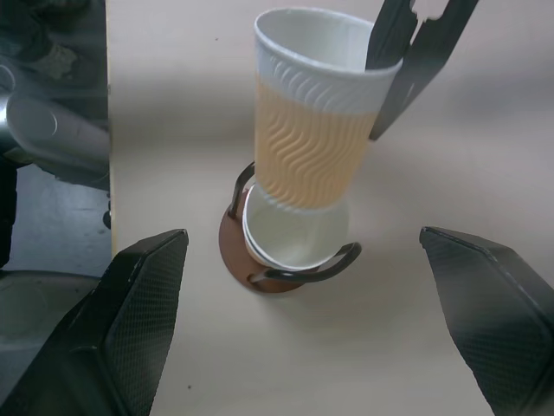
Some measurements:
Tell me how far it is between the spot at (x=140, y=186) and the spot at (x=83, y=64). Report lengths in metres.
=> 0.909 m
From the camera, how far is the spot at (x=17, y=155)? Report lengths in metres.
=> 0.406 m
Distance from camera to the spot at (x=140, y=186) minus distance to the spot at (x=322, y=120): what is it? Report lengths in metres.
=> 0.182 m
Depth estimate for the spot at (x=83, y=64), please. Report lengths in metres.
=> 1.007 m
How far are the spot at (x=322, y=120) and the spot at (x=331, y=178) from each other? Report lengths in metres.
=> 0.040 m
Which is nearest the camera out of the spot at (x=331, y=178) and the spot at (x=93, y=128)?
=> the spot at (x=331, y=178)
